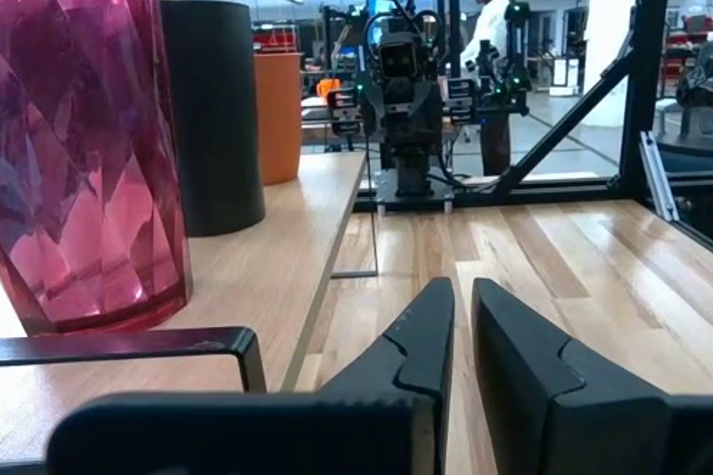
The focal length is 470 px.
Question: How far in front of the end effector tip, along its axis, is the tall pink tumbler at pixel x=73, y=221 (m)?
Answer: Looks like 0.050m.

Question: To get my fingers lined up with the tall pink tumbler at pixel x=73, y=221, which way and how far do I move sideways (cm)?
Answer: Around 13.1cm to the left.

